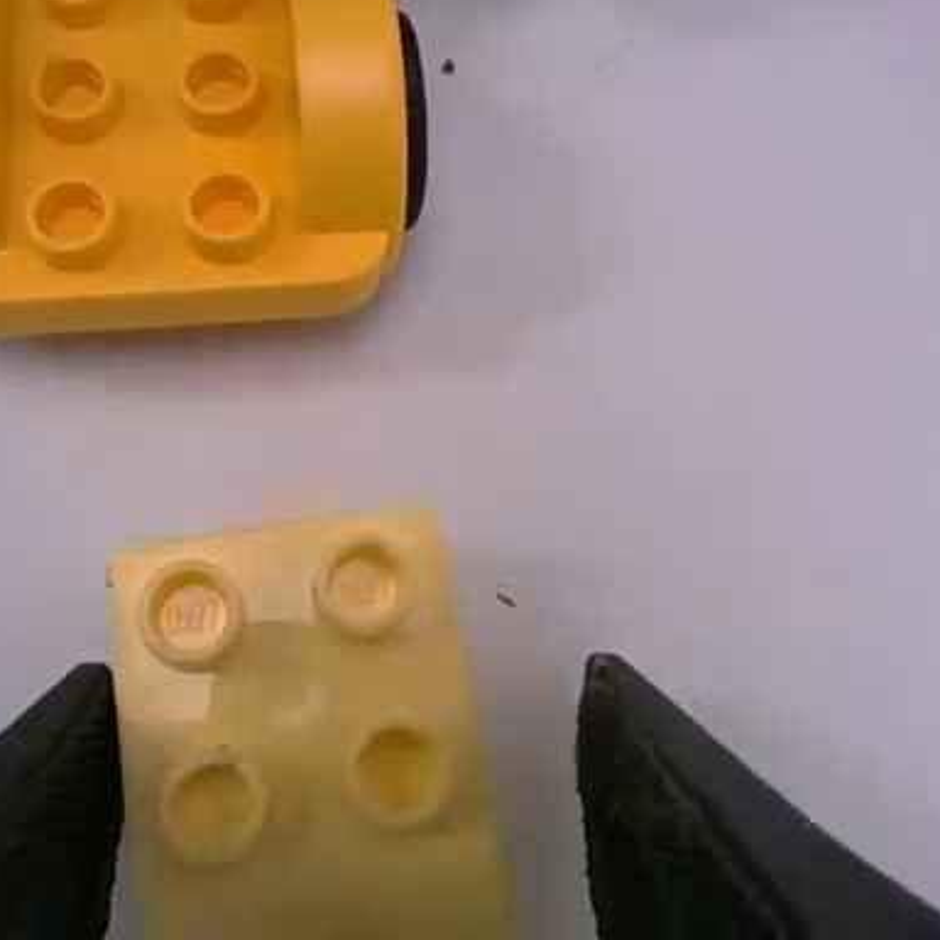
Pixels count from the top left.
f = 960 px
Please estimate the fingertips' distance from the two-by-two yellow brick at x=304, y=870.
Distance is 1.6 cm.

